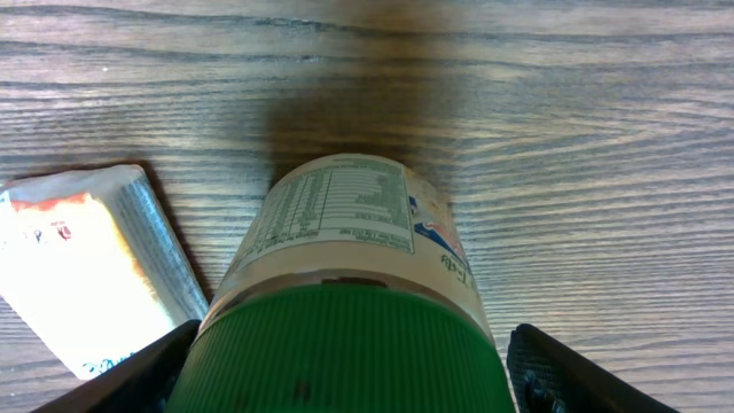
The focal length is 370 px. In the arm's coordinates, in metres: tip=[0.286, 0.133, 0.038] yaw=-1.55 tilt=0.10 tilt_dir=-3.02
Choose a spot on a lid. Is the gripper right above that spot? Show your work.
Lid: at (343, 356)
Where the gripper would land: (362, 238)
Offset right in the image ≈ -0.003 m
Offset up in the image ≈ 0.029 m, ignoring height (the point only appears below the landing spot because of the viewpoint)
Image right, in the arm's axes = (cos(yaw), sin(yaw)) = (cos(-1.55), sin(-1.55)) = (0.021, -1.000)
Image up, in the arm's axes = (-sin(yaw), cos(yaw)) = (1.000, 0.021)
Move = offset right × image right + offset up × image up = -0.003 × (0.021, -1.000) + 0.029 × (1.000, 0.021) = (0.029, 0.004) m
New position = tip + move = (0.286, 0.133) + (0.029, 0.004) = (0.315, 0.137) m
Length of the move = √(0.029² + 0.004²) = 0.029 m
Lined up (within 0.02 m)? 0.029 ≥ 0.02, so no
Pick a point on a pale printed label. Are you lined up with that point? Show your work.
Pale printed label: at (343, 218)
Where the gripper would land: (362, 238)
Offset right in the image ≈ -0.005 m
Offset up in the image ≈ 0.032 m
Image right, in the arm's axes = (cos(yaw), sin(yaw)) = (cos(-1.55), sin(-1.55)) = (0.021, -1.000)
Image up, in the arm's axes = (-sin(yaw), cos(yaw)) = (1.000, 0.021)
Move = offset right × image right + offset up × image up = -0.005 × (0.021, -1.000) + 0.032 × (1.000, 0.021) = (0.032, 0.006) m
New position = tip + move = (0.286, 0.133) + (0.032, 0.006) = (0.318, 0.139) m
Length of the move = √(0.032² + 0.006²) = 0.033 m
Lined up (within 0.02 m)? 0.033 ≥ 0.02, so no
